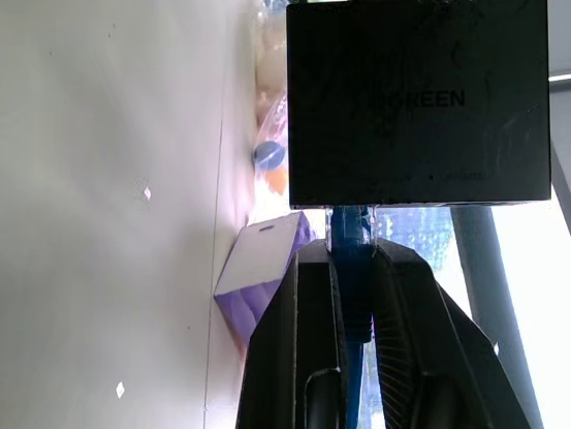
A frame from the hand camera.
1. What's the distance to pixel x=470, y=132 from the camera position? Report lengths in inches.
3.1 inches
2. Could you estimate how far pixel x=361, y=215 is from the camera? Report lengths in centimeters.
8.5 centimeters
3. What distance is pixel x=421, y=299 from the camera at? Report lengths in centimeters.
6.9 centimeters
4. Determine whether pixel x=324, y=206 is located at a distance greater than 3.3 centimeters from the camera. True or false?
True
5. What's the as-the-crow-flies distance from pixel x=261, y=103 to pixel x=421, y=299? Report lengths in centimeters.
44.6 centimeters
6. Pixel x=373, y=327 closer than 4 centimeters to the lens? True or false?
False
